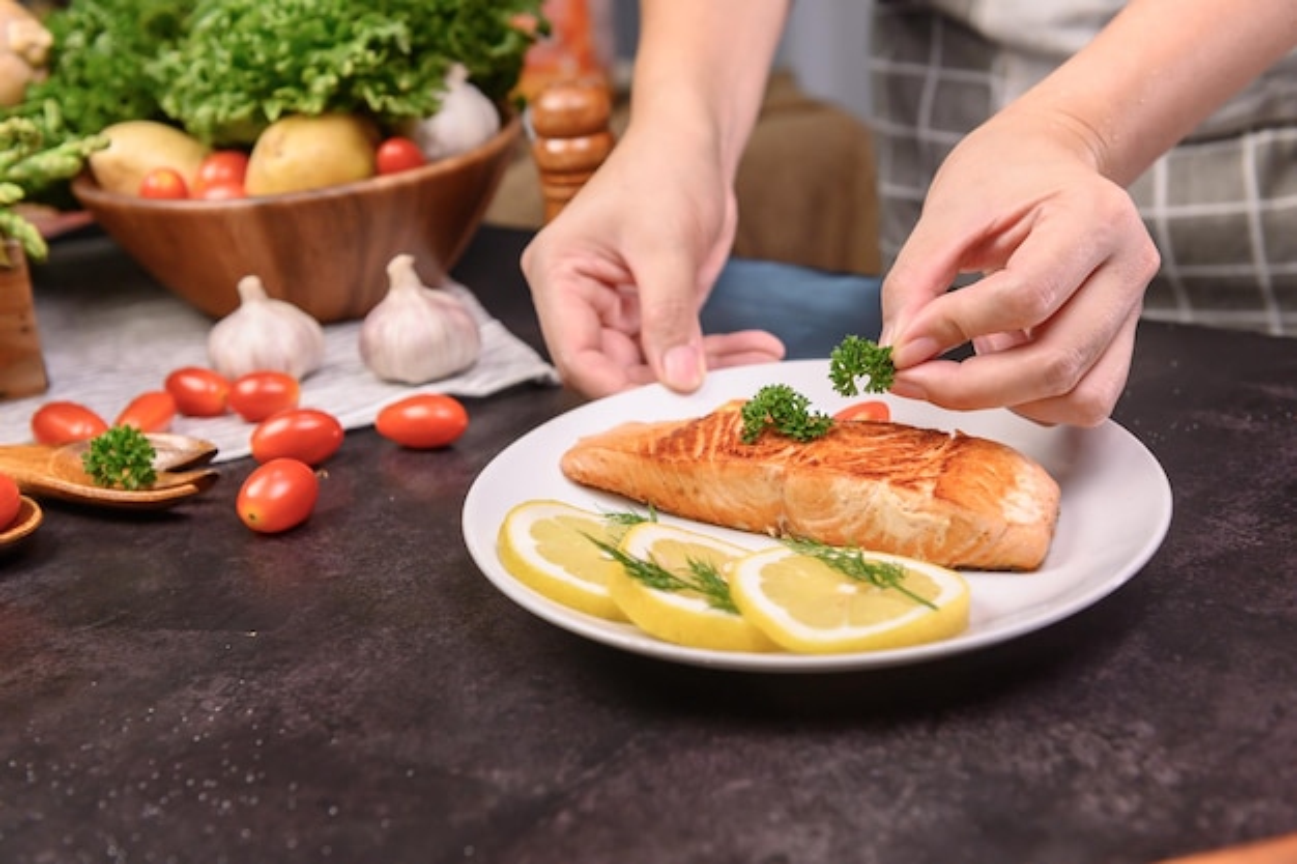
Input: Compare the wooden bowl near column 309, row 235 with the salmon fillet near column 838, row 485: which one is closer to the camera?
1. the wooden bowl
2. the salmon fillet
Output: 2
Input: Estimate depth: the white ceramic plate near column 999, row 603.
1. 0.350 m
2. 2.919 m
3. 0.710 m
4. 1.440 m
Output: 3
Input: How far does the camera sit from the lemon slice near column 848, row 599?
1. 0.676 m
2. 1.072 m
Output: 1
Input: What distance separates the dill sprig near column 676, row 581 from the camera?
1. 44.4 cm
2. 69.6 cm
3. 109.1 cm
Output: 2
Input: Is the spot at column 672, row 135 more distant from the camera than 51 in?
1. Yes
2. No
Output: 2
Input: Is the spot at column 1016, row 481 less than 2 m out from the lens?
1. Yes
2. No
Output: 1
